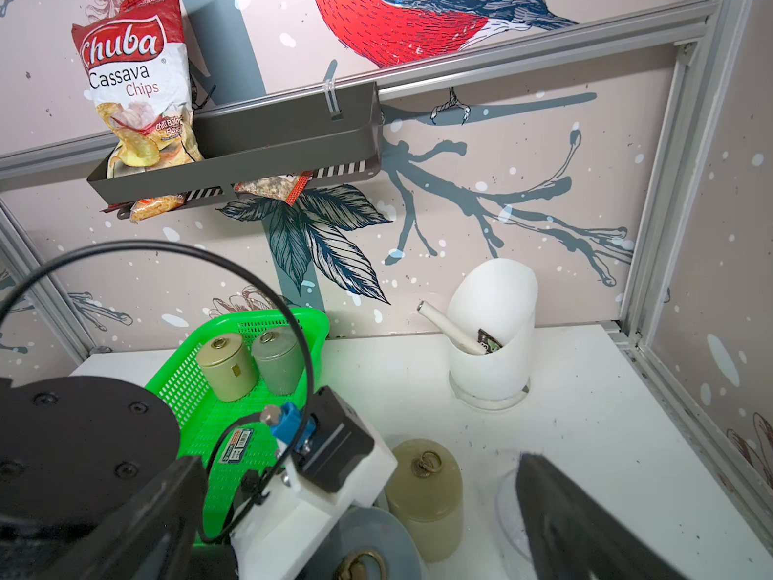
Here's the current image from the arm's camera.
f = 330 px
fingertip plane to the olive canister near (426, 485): 5.6 inches
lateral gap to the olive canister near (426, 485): Right by 2.5 inches
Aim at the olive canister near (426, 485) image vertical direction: Down
